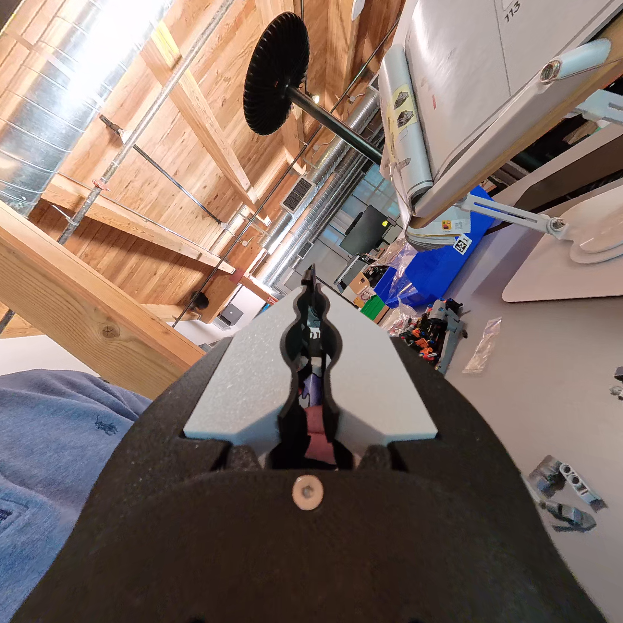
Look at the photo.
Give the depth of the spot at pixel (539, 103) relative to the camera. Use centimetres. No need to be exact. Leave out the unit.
18
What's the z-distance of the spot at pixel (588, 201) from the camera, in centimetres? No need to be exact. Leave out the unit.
34
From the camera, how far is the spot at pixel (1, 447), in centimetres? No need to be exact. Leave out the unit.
23
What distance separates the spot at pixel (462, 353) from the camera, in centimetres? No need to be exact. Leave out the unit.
37
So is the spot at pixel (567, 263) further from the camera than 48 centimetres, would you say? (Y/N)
N
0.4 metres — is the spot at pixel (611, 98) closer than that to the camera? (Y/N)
Y
